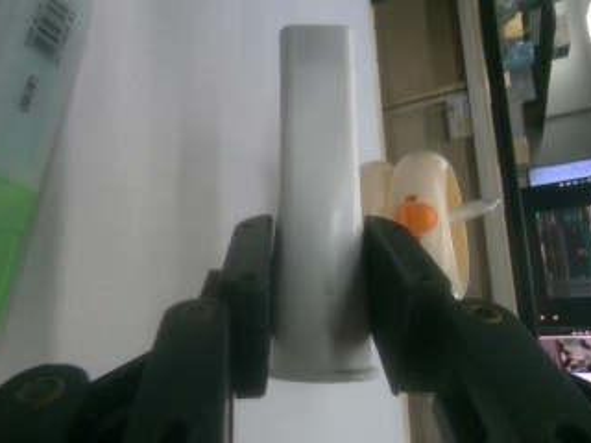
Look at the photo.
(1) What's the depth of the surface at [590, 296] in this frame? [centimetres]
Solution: 163.3cm
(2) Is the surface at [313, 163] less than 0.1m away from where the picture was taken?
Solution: yes
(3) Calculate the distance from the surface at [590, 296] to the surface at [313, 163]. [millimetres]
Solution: 1966mm
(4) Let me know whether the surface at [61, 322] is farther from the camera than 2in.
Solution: yes
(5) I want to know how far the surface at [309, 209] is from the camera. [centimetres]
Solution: 8.2cm
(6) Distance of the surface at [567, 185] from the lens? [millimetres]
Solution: 1698mm
